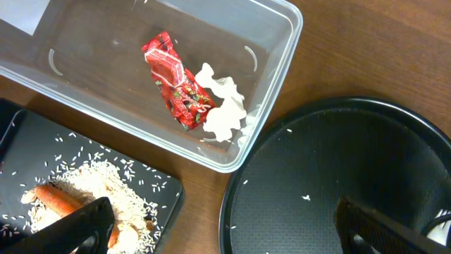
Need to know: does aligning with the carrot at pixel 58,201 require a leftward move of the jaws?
Yes
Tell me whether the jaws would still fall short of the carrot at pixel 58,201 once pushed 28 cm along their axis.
No
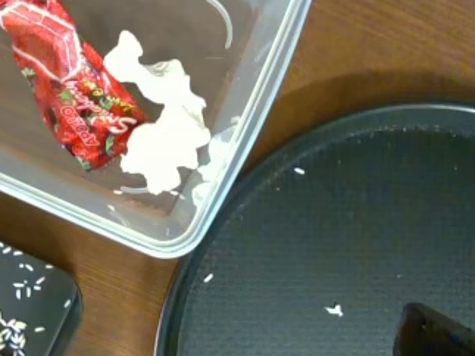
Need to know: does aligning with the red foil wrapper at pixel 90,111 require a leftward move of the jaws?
Yes
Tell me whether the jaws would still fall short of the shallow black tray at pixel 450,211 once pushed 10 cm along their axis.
Yes
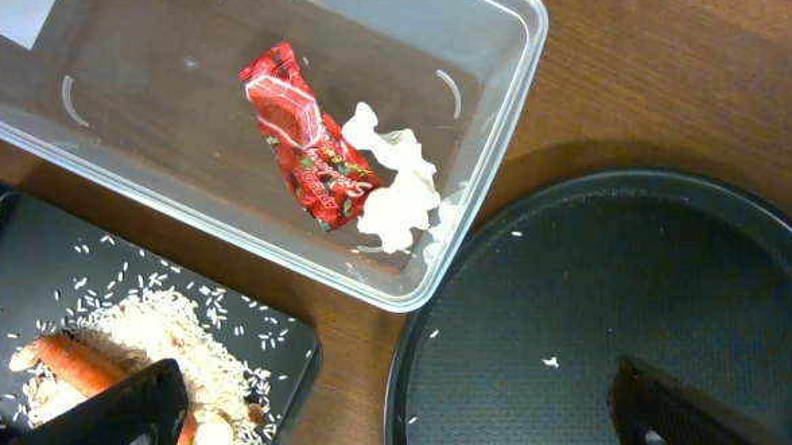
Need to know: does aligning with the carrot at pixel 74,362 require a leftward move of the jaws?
Yes
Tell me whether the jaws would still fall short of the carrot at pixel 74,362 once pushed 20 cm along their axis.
No
